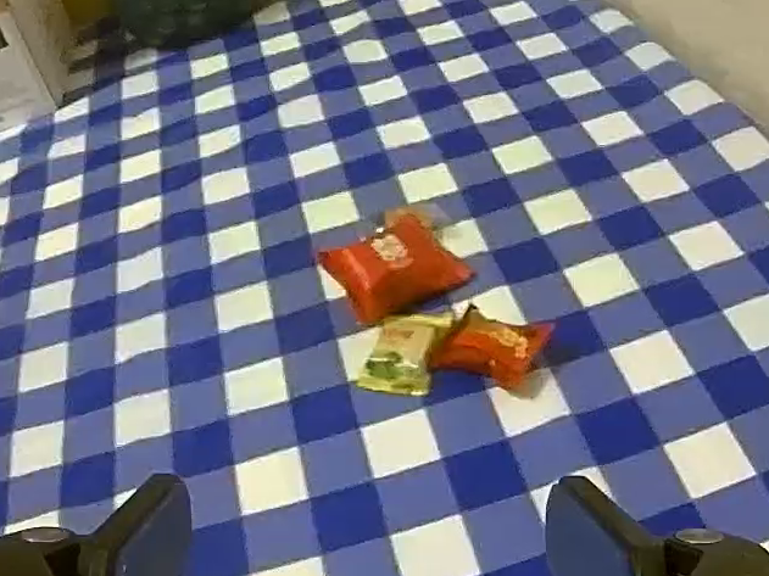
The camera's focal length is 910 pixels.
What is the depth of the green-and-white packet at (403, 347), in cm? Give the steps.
True size ≈ 3.7 cm
Opposite edges: (387, 394), (415, 317)
Size in the image = sqrt((415 - 387)^2 + (394 - 317)^2) = 82 px
Depth = focal length * true size / size in the image = 910 * 3.7 / 82 = 41.1 cm
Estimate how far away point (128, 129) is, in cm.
62.6
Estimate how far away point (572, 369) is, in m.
0.380
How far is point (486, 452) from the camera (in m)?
0.358
